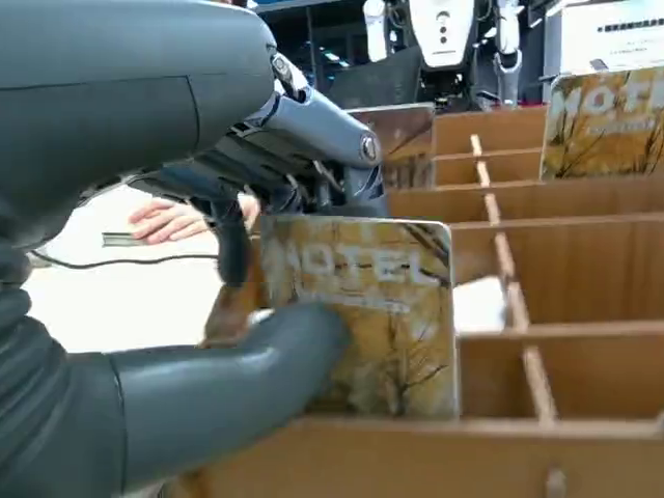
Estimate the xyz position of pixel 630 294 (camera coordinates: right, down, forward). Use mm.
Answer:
(105, 16, 153)

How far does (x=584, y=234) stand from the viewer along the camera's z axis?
14.9 centimetres

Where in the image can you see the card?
[362,312]

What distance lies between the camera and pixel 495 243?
15.3cm

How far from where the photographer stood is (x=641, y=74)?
0.141 m

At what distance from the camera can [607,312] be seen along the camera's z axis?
15.7cm

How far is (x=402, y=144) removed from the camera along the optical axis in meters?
0.169

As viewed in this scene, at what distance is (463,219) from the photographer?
0.177 m

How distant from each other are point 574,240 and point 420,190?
59mm

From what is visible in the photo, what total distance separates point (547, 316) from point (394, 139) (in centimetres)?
8.7

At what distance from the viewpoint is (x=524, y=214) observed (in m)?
0.170

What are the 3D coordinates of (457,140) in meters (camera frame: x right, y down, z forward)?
(0.058, -0.051, 0.206)

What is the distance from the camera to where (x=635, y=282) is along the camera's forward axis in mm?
151

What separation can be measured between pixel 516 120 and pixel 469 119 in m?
0.021
